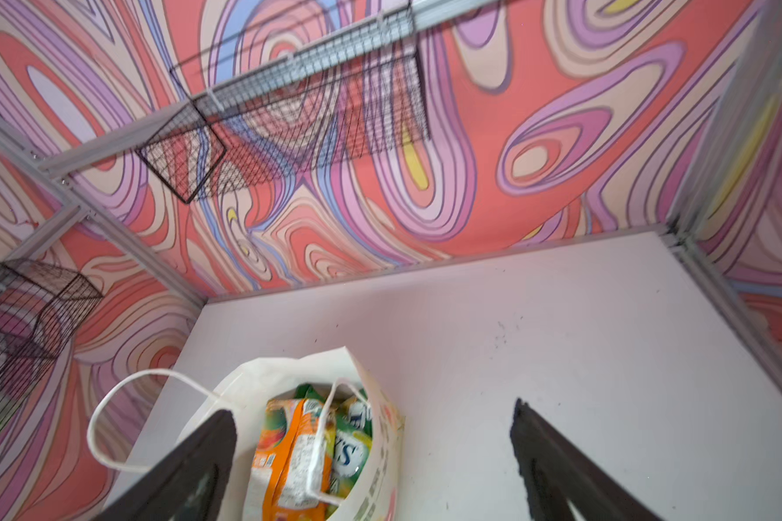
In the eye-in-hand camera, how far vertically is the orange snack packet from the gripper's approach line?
25.0 cm down.
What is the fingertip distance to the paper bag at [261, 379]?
32.2 cm.
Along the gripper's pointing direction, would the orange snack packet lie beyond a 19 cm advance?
No.
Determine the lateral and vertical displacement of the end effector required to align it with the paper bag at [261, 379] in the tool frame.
13.2 cm to the left and 20.9 cm down.
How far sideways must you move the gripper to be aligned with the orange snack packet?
8.8 cm to the left.
